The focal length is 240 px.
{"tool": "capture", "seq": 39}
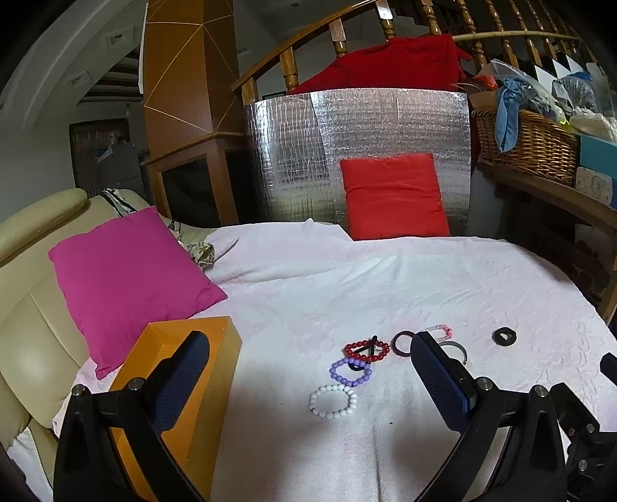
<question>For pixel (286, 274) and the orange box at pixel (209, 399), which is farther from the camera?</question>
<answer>pixel (286, 274)</answer>
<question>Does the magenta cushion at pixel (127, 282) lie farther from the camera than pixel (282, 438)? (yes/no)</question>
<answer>yes</answer>
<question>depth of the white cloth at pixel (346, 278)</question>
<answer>about 559 millimetres</answer>
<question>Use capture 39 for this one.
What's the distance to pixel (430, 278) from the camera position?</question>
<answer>about 498 millimetres</answer>
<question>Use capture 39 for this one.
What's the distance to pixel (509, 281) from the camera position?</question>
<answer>about 423 millimetres</answer>
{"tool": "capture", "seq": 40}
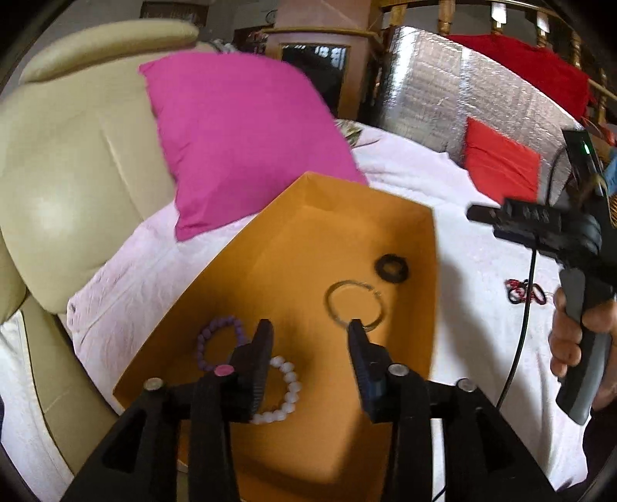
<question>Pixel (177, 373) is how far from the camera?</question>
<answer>about 166 millimetres</answer>
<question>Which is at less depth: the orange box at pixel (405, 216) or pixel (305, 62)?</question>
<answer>the orange box at pixel (405, 216)</answer>
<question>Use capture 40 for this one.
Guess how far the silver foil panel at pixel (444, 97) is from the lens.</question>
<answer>about 684 millimetres</answer>
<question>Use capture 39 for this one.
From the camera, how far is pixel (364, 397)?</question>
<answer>about 282 millimetres</answer>
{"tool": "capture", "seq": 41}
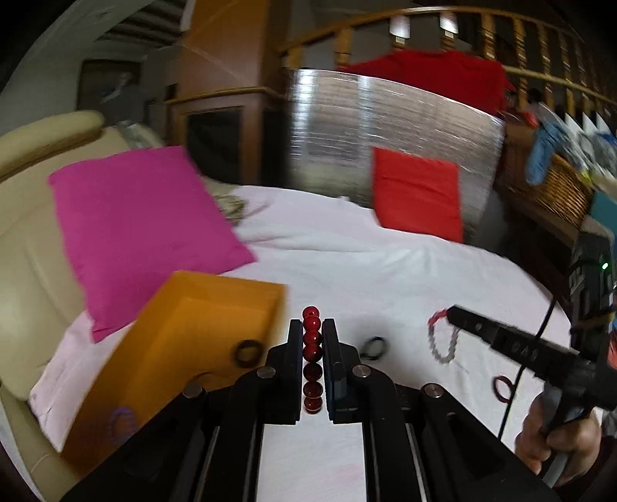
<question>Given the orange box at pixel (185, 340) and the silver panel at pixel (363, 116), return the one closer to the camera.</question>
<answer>the orange box</answer>
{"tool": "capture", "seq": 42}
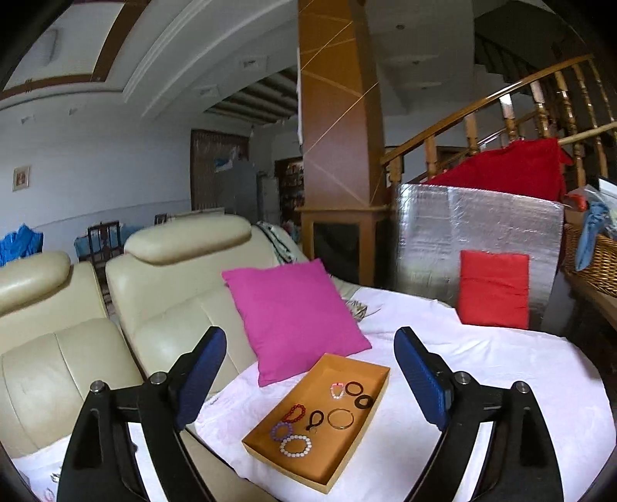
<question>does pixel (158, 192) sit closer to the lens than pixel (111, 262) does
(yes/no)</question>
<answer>no</answer>
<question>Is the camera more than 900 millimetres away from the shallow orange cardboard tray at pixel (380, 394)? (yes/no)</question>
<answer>no</answer>
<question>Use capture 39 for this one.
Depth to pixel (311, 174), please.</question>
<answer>about 1004 millimetres</answer>
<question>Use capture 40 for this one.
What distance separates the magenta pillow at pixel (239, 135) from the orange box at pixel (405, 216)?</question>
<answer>about 264 millimetres</answer>
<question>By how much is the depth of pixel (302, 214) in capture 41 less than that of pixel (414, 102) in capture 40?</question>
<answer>126 millimetres</answer>
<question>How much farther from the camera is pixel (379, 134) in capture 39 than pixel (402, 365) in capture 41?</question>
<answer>552 millimetres</answer>
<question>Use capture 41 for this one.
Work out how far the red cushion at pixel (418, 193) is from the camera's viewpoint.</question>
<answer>about 827 millimetres</answer>
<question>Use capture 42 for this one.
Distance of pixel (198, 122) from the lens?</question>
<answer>about 3601 millimetres</answer>
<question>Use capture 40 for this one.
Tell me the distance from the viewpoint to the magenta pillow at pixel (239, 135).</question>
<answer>about 286 millimetres</answer>
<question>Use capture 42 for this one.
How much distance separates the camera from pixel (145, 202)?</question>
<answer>about 3143 millimetres</answer>
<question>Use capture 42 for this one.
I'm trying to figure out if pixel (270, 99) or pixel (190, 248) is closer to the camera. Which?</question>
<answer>pixel (190, 248)</answer>
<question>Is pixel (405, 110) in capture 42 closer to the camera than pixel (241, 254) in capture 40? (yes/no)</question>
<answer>no</answer>
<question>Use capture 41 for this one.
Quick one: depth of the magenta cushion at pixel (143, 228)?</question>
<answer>about 339 millimetres</answer>
